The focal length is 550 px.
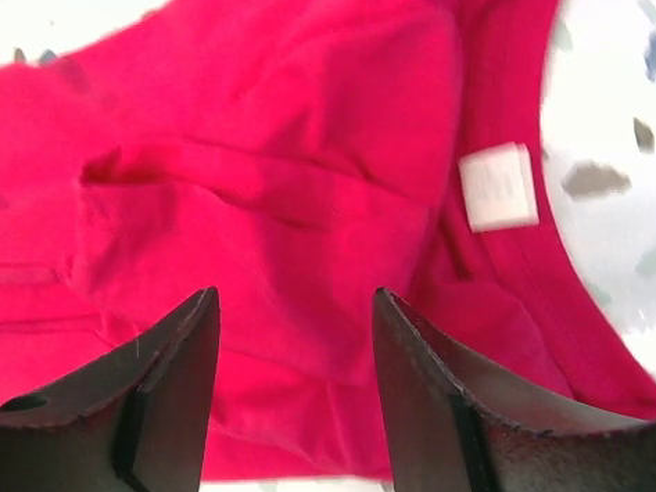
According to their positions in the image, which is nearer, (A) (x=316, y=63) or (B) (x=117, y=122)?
(A) (x=316, y=63)

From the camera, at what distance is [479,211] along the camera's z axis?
0.648ft

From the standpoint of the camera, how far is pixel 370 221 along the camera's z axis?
7.96 inches

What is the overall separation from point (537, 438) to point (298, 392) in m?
0.177

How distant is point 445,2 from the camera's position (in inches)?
7.03

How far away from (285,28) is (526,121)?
0.095 metres

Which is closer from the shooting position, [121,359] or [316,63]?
[121,359]

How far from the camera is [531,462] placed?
0.166ft

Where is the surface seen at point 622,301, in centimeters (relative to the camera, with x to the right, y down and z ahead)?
(10.5, 2.0, 19.9)

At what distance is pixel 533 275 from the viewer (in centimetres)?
20.2

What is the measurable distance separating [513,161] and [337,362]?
95 millimetres

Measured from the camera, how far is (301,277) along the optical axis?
203 millimetres

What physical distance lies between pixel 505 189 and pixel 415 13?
0.066m

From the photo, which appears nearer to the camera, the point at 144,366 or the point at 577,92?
the point at 144,366

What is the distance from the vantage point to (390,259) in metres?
0.199

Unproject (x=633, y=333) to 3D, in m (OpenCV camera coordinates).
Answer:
(0.108, 0.031, 0.199)

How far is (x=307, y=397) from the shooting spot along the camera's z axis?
21.8cm

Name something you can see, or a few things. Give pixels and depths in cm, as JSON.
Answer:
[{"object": "white label", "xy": [498, 187], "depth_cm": 19.2}]
